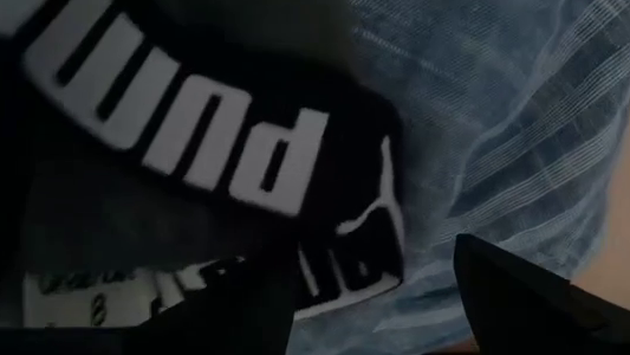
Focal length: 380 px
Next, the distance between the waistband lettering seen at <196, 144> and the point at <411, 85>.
5.3 cm
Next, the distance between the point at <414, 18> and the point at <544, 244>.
9.0 cm
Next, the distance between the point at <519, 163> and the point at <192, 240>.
10.0 cm
